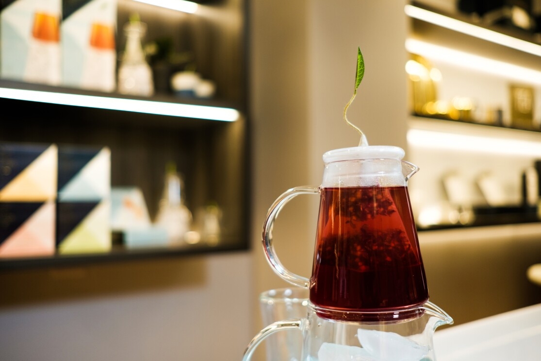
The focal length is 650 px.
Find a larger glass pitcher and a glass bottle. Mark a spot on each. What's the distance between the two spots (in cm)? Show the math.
Larger glass pitcher: pixel (360, 233), depth ~ 47.0 cm
Glass bottle: pixel (173, 207), depth ~ 151.5 cm
Offset across the image ~ 29.3 cm
Depth offset = 151.5 - 47.0 = 104.5 cm
Distance = sqrt(offset across the image**2 + depth offset**2) = sqrt(29.3**2 + 104.5**2) = 108.5 cm
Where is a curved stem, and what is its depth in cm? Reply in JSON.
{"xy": [353, 126], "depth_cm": 49.0}
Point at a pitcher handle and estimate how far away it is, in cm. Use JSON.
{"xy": [268, 234], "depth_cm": 52.0}
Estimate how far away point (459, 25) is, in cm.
200.5
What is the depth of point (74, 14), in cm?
128.7
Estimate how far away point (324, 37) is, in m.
1.456
